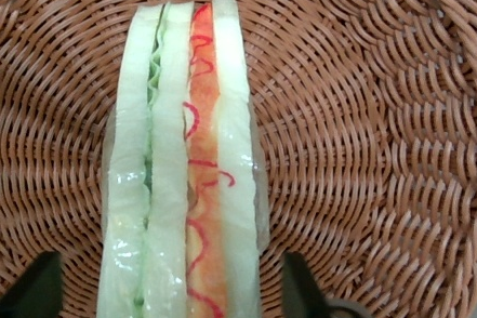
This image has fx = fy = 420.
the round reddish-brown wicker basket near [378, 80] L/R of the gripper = right
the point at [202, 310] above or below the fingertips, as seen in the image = below
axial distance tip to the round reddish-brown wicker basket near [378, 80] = 6.6 centimetres
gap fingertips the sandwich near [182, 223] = 4.1 centimetres
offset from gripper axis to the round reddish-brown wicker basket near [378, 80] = 10.2 centimetres to the right and 6.8 centimetres up
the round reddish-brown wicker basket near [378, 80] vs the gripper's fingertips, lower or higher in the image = higher
